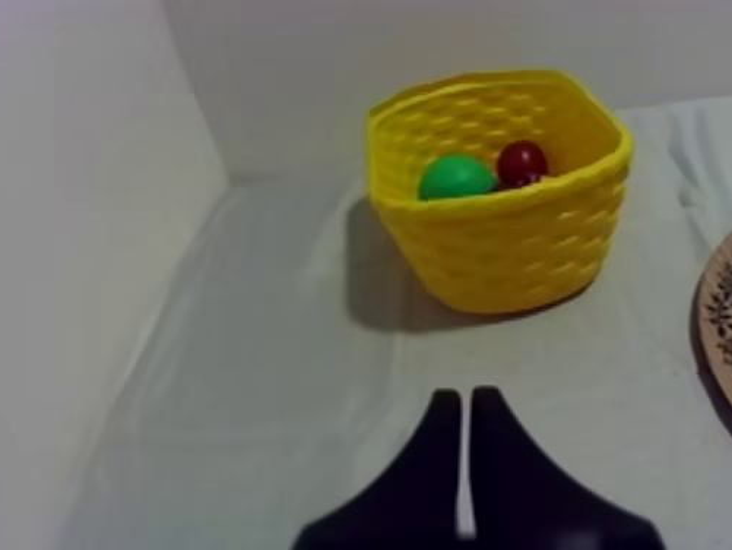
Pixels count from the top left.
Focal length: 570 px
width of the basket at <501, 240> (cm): 17.9
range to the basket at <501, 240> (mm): 376
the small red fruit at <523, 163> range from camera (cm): 52.7
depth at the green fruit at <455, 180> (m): 0.475
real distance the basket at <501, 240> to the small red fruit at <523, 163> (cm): 17.7
